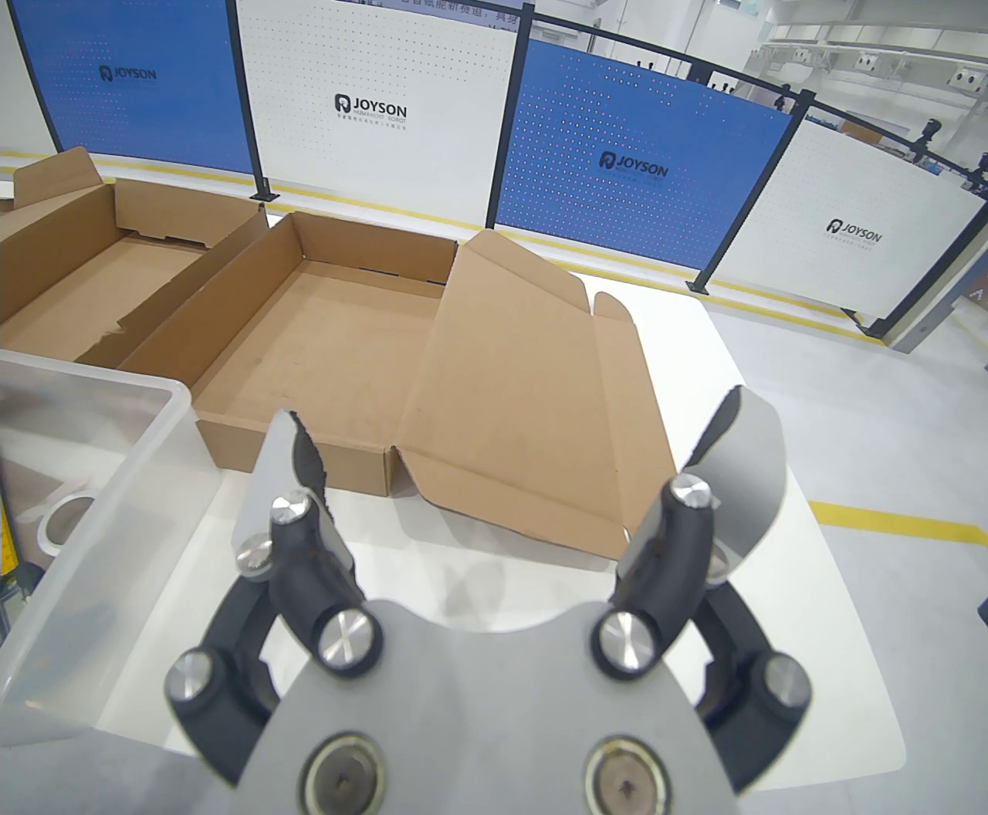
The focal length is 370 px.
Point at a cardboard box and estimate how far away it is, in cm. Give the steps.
Position in the image: (515, 406)
Edges: (179, 307), (660, 419)
Size in the image = √((660 - 179)² + (419 - 307)²) = 494 px
Real size ≈ 48.1 cm
Distance = focal length × real size / size in the image = 370 × 48.1 / 494 = 36.0 cm
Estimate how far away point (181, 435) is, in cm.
22.2
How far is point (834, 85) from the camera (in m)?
2.131
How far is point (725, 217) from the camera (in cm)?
214.2
